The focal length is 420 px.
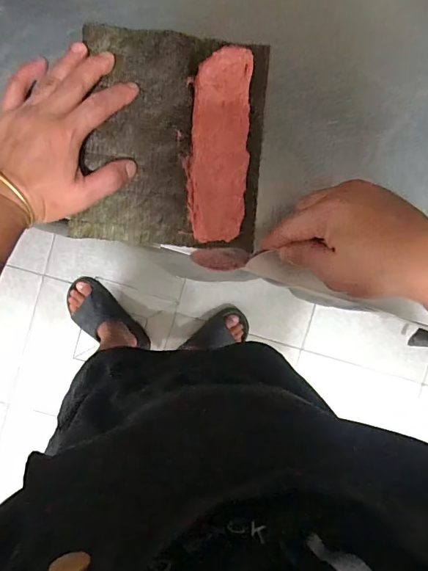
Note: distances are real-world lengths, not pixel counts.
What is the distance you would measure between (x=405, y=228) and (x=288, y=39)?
0.27 metres

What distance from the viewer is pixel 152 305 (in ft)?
4.09

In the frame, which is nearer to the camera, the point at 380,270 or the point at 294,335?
the point at 380,270

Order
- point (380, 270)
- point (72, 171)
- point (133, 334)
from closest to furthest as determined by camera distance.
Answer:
point (380, 270)
point (72, 171)
point (133, 334)

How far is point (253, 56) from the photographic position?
0.41 m

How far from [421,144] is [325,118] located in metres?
0.10

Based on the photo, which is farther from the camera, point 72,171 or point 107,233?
point 107,233

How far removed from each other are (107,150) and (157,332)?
88.6 cm

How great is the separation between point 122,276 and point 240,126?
0.87 metres

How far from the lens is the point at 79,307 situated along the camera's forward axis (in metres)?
1.18

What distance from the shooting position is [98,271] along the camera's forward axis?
3.997 ft

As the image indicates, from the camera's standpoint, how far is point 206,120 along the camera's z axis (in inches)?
15.98

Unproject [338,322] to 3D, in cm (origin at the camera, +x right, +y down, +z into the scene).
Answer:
(36.6, 10.9, 124.0)

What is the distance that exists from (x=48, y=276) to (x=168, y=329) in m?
0.38

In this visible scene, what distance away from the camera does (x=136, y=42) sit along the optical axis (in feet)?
1.35

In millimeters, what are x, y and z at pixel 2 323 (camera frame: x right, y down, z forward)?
(-619, 111, 1239)

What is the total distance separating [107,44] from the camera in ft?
1.34

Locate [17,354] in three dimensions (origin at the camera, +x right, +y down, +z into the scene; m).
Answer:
(-0.591, 0.207, 1.275)

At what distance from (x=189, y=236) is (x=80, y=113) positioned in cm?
14.9

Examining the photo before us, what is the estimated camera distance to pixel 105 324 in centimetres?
114.4

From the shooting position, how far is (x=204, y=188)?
0.42 metres

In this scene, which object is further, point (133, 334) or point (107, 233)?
point (133, 334)

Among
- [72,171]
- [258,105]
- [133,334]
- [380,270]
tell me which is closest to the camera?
[380,270]
